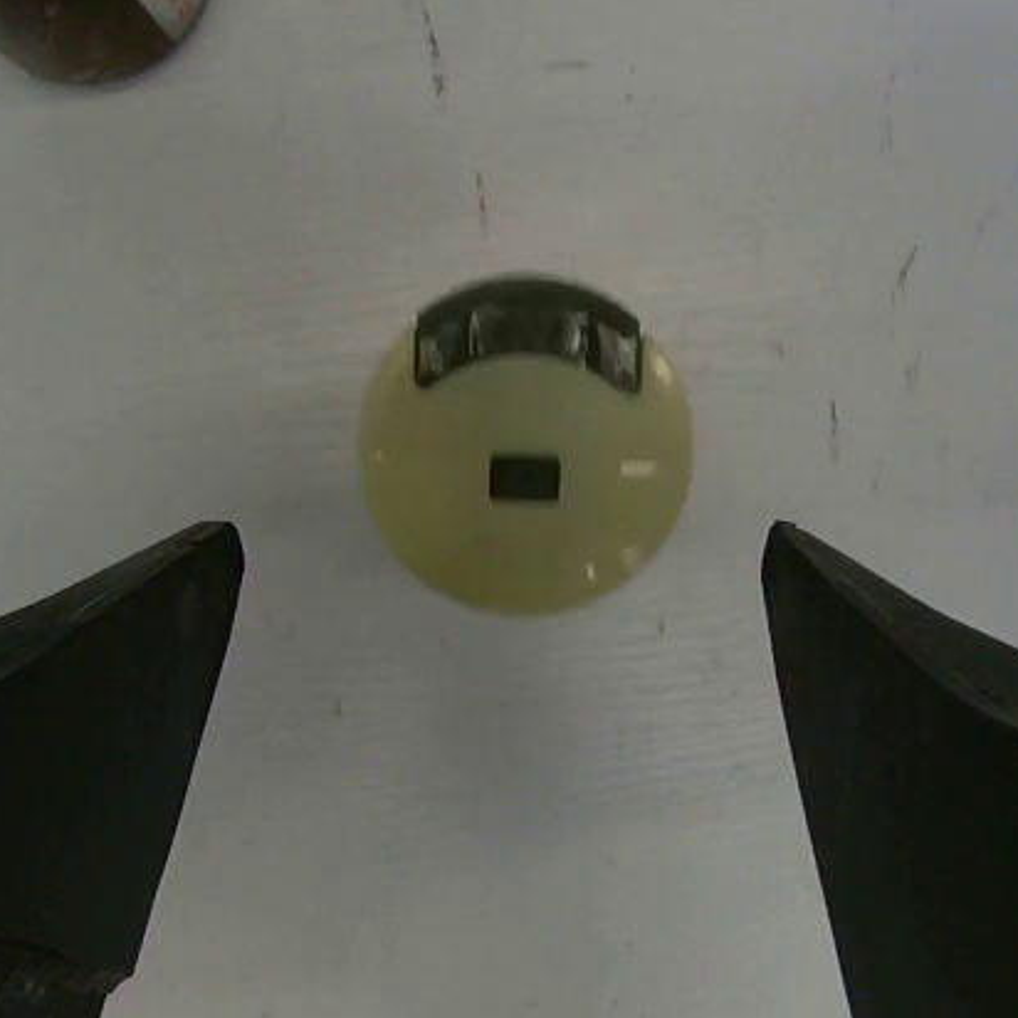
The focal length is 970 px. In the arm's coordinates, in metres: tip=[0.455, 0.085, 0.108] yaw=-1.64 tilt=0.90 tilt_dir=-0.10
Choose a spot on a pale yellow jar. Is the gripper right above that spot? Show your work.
Pale yellow jar: pixel (527, 480)
Where the gripper would land: (498, 552)
Error right in the image ≈ 0.004 m
Error up in the image ≈ 0.012 m
Image right, in the arm's axes = (cos(yaw), sin(yaw)) = (cos(-1.64), sin(-1.64)) = (-0.069, -0.998)
Image up, in the arm's axes = (-sin(yaw), cos(yaw)) = (0.998, -0.069)
Move = error right · image right + error up · image up = 0.004 · (-0.069, -0.998) + 0.012 · (0.998, -0.069) = (0.012, -0.005) m
New position = tip + move = (0.455, 0.085) + (0.012, -0.005) = (0.467, 0.080) m
Distance to move = √(0.012² + (-0.005)²) = 0.013 m
Lined up (within 0.02 m)? 0.013 < 0.02, so yes
